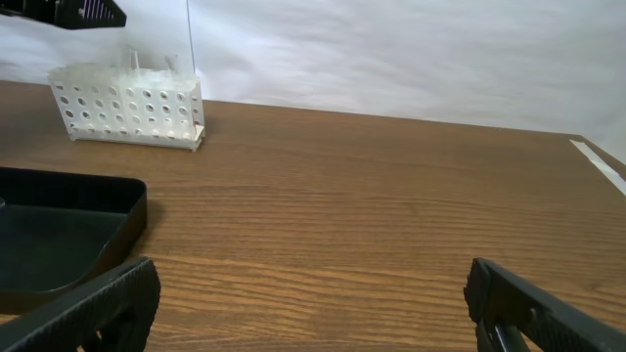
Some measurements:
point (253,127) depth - 21.3 inches
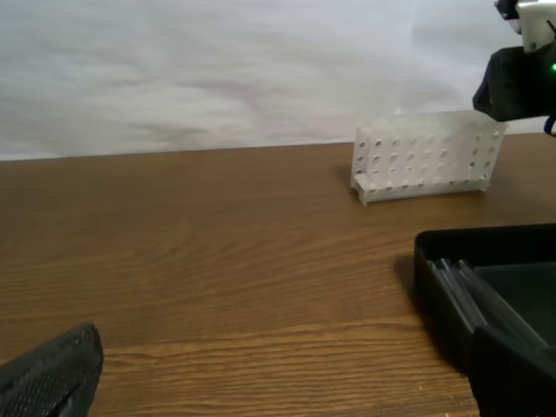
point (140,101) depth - 22.6 inches
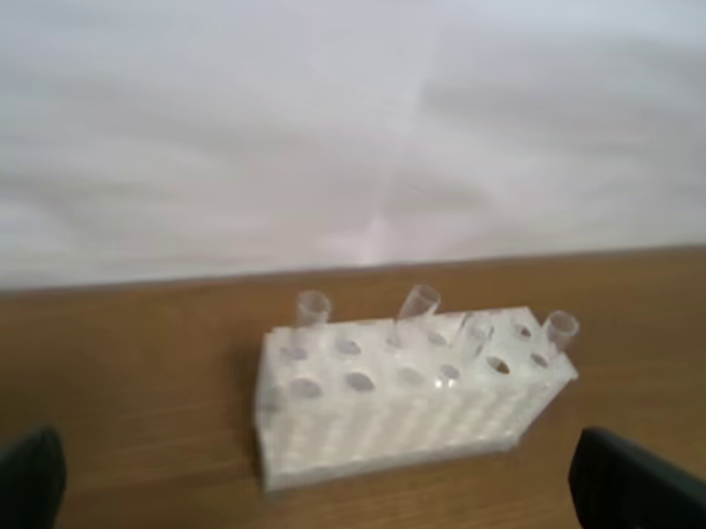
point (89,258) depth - 15.3 inches
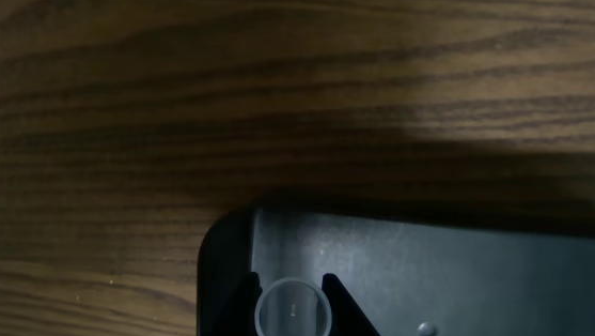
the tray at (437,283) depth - 6.1 inches
